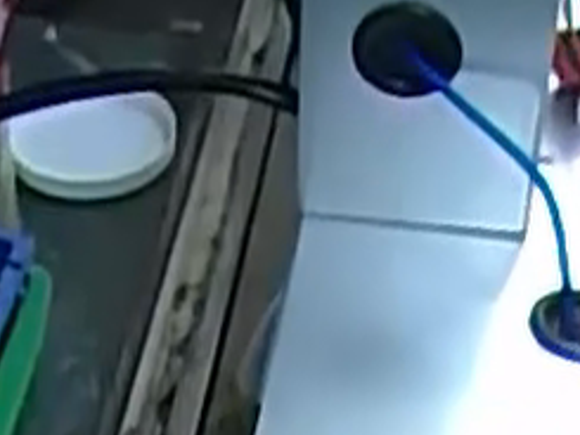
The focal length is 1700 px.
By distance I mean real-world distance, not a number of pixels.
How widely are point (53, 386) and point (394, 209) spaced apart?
1.337ft

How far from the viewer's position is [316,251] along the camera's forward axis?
53.4cm

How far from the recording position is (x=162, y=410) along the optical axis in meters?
0.951

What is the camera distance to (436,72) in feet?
1.606

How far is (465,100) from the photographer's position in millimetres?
496

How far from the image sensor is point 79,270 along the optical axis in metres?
0.968

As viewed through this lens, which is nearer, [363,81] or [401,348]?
[363,81]

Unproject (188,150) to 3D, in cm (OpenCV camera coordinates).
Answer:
(-6.5, -4.3, 111.1)

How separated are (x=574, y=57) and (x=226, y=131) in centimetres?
55.4

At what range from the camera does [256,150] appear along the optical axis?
1092 mm

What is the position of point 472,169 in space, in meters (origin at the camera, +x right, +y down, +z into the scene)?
(0.054, -0.015, 0.506)

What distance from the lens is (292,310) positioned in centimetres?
54.4

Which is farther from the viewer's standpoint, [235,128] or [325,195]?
[235,128]

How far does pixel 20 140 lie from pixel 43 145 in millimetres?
14

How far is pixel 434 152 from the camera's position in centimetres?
50.3

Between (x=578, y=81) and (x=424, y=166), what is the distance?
10.5 centimetres

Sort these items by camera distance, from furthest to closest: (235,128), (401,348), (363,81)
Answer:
(235,128)
(401,348)
(363,81)

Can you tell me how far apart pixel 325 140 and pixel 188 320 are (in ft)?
1.612

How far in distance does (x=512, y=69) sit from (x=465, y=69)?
0.017m

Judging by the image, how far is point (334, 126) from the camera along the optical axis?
0.506 meters

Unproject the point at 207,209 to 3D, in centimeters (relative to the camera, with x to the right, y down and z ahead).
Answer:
(-5.1, -0.5, 107.0)

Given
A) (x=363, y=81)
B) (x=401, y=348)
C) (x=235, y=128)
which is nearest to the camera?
(x=363, y=81)
